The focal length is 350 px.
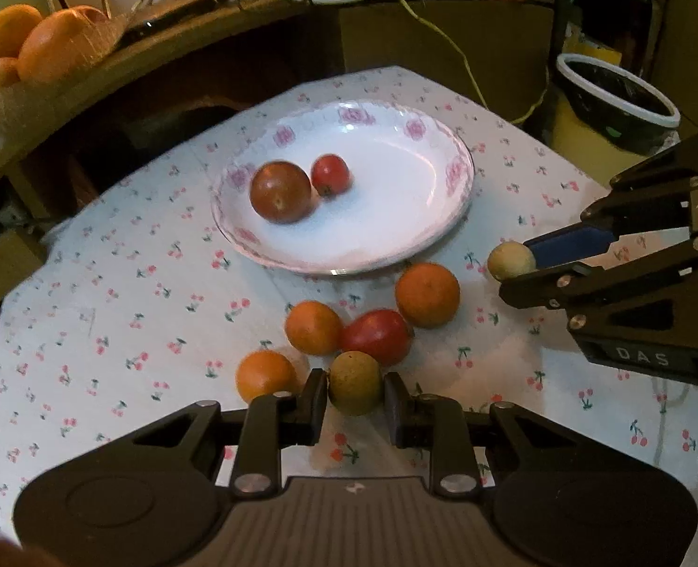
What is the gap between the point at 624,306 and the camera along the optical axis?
92 millimetres

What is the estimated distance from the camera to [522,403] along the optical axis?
160 mm

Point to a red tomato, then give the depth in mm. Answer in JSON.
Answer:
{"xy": [376, 336], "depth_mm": 169}

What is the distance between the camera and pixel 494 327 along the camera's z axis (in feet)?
0.610

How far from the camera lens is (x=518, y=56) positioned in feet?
1.495

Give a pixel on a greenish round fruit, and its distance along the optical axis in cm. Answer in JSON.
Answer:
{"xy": [354, 382], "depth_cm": 14.2}

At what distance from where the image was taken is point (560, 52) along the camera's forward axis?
0.494 meters

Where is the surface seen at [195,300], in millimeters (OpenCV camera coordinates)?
(-104, 11, 220)

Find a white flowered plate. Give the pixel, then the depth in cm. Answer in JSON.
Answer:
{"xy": [399, 235], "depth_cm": 22.2}

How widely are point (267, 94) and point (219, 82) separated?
6.6cm

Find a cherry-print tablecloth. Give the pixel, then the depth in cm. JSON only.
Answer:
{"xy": [117, 301], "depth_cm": 22.6}

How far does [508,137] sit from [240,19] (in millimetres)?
288

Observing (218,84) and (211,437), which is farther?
(218,84)

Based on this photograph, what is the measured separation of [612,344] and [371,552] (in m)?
0.101

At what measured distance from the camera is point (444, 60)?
1.350 feet

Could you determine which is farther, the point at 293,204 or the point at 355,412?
the point at 293,204

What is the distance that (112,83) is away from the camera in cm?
23.3

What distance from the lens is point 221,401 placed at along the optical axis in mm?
179

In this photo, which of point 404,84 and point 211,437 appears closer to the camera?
point 211,437

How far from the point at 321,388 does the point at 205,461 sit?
2.44 inches

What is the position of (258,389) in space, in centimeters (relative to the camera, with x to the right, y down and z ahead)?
(-4.3, 5.0, 15.7)
